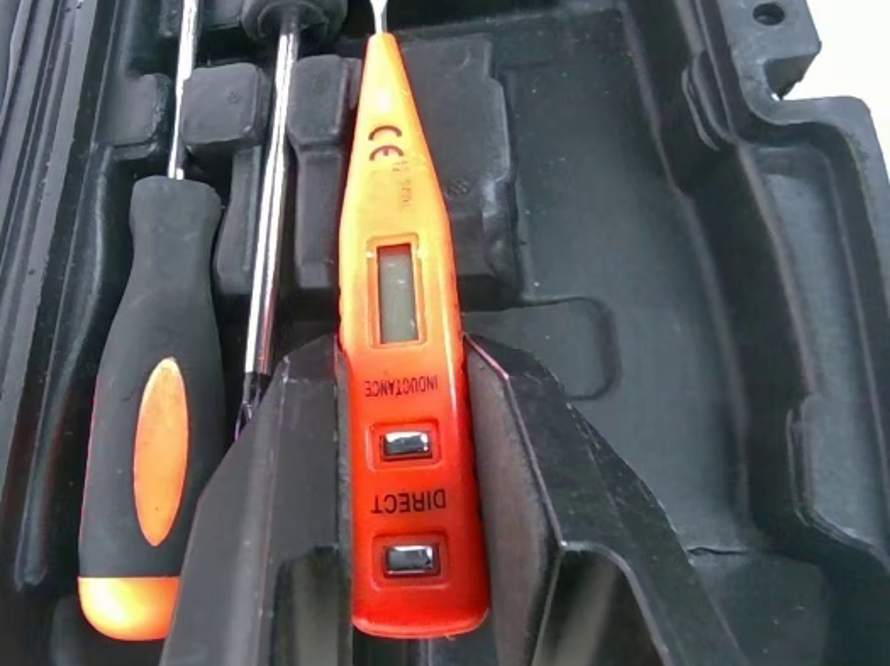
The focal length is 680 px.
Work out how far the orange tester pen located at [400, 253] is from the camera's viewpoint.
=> 0.097 m
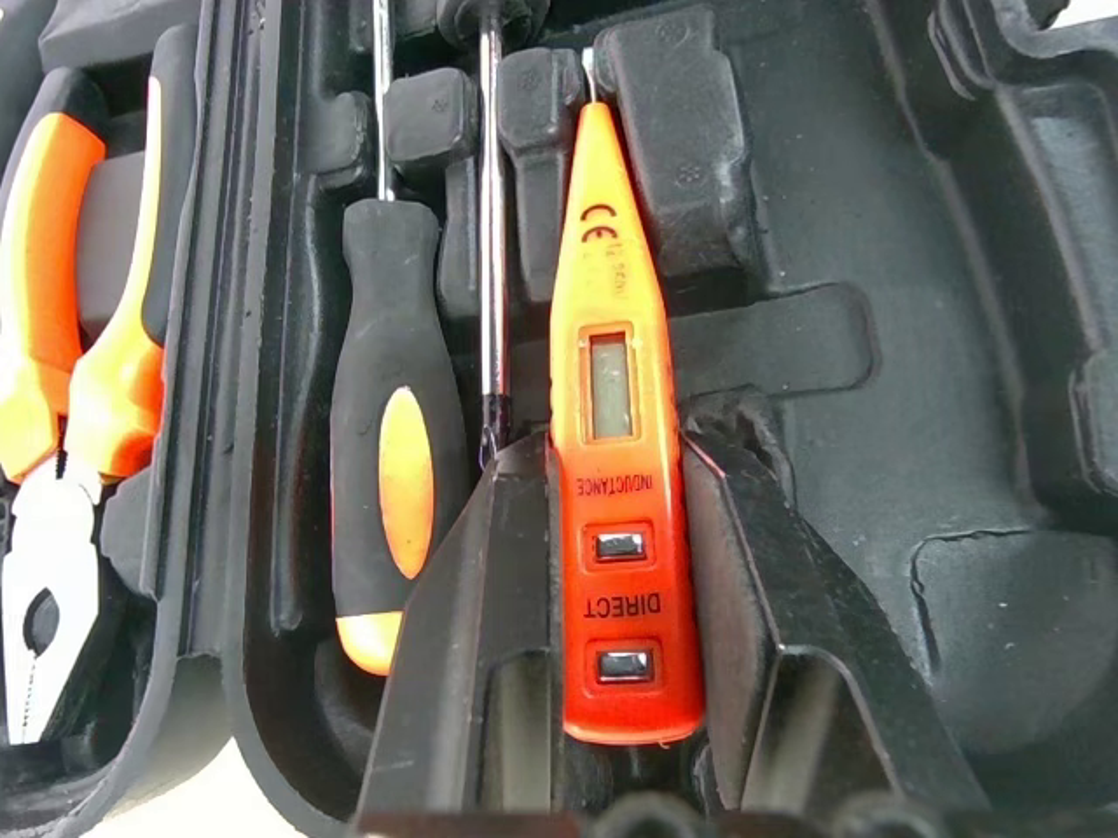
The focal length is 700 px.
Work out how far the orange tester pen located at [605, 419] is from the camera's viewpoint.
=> 0.092 m
